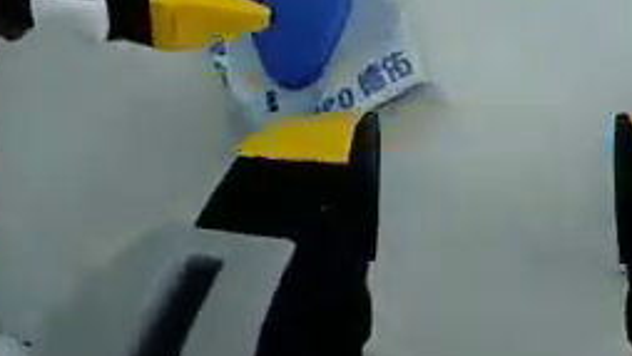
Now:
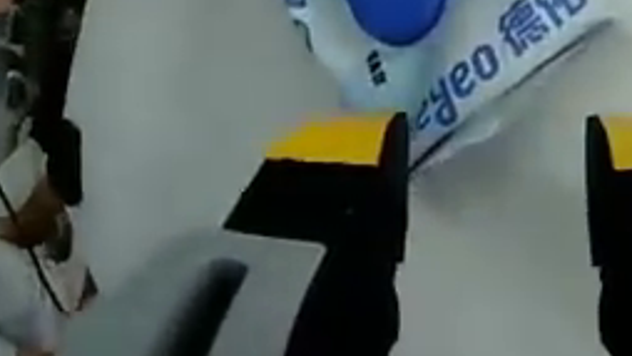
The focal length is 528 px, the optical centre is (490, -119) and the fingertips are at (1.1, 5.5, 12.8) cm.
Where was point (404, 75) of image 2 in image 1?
[290, 106]
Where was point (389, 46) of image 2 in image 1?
[283, 88]
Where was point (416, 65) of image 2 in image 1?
[300, 102]
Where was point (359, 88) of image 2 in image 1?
[258, 113]
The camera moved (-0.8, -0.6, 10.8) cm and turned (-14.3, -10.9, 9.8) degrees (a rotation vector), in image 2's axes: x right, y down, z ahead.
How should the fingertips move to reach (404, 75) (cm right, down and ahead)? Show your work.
Match in image 1: (290, 106)
Lens distortion: too large to triangulate
Depth ≈ 18.2 cm
Right of the camera ≈ -3.1 cm
Down from the camera ≈ 7.1 cm
From the fingertips = (right, down, depth) - fingertips = (-3.1, 7.1, 18.2) - (1.1, 5.5, 12.8) = (-4.2, 1.6, 5.4) cm
Would closing now pinch that exact spot? no
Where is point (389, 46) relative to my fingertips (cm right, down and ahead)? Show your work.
Match in image 1: (283, 88)
Lens distortion: too large to triangulate
Depth ≈ 19.2 cm
Right of the camera ≈ -3.9 cm
Down from the camera ≈ 6.3 cm
From the fingertips = (right, down, depth) - fingertips = (-3.9, 6.3, 19.2) - (1.1, 5.5, 12.8) = (-5.0, 0.8, 6.4) cm
Would closing now pinch that exact spot? no
